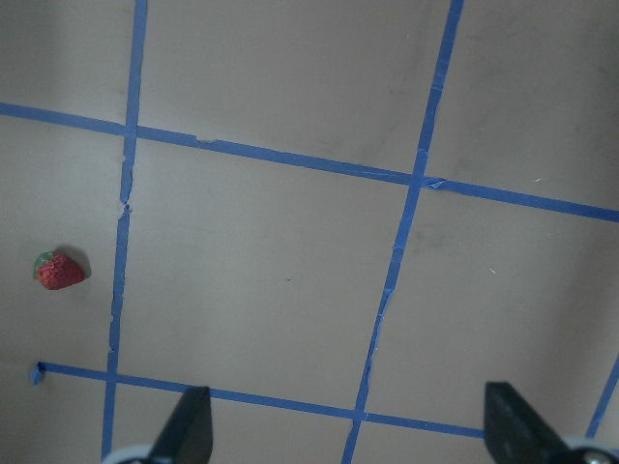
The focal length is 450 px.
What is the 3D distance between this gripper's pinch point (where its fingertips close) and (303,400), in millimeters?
298

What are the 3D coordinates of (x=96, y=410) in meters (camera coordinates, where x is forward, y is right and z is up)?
(0.442, -0.212, -0.174)

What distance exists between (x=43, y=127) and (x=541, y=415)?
1.732 feet

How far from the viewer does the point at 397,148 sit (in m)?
0.375

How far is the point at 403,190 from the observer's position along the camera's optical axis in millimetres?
384

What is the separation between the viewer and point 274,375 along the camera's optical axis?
431 mm

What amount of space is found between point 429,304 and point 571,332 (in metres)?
0.137

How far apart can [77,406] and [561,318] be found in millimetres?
471

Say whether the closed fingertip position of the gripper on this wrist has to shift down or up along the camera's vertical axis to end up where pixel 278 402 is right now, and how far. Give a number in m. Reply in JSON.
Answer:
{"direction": "down", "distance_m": 0.108}

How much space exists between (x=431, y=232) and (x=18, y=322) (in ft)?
1.272

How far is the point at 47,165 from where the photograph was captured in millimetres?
378

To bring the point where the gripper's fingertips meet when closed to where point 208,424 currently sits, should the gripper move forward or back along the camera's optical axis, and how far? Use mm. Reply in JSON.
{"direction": "back", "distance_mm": 18}

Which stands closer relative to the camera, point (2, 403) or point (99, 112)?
point (99, 112)

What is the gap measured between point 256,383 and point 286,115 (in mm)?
252

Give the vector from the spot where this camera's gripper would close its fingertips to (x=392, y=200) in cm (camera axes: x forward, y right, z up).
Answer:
(22.6, 5.8, 8.6)

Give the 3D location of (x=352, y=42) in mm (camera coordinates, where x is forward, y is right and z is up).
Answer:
(353, 33, 151)

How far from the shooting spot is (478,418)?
44.4 cm

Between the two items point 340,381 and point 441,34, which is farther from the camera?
point 340,381

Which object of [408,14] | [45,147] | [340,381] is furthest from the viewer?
[340,381]

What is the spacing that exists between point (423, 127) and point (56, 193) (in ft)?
1.035

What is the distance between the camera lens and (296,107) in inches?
14.41

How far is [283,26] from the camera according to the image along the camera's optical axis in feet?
1.149

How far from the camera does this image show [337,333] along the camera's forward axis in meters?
0.420

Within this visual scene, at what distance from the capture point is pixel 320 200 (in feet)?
1.267

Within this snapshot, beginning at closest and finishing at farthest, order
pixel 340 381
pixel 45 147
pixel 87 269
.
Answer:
pixel 45 147, pixel 87 269, pixel 340 381

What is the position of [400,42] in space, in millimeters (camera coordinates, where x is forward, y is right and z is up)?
(353, 71, 151)
